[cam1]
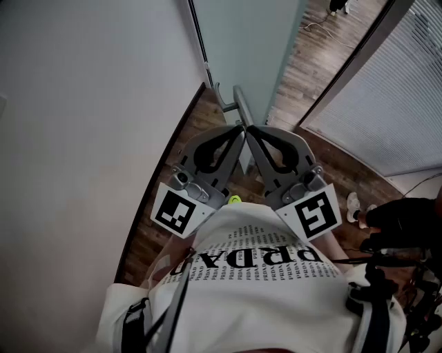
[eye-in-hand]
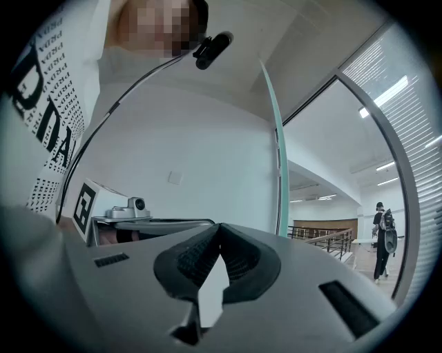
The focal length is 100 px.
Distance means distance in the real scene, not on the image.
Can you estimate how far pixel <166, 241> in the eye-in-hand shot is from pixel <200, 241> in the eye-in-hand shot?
2.7 centimeters.
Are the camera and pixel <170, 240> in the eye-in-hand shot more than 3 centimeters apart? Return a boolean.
True
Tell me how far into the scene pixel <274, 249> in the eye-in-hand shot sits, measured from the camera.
5.7 centimeters.
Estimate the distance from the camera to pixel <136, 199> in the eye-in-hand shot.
13.0 centimeters.
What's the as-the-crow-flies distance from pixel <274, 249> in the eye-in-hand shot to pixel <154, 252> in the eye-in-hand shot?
7.9 centimeters.
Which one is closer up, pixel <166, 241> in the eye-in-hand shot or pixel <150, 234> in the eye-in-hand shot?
Pixel <166, 241> in the eye-in-hand shot.
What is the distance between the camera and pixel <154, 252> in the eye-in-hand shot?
5.1 centimeters.
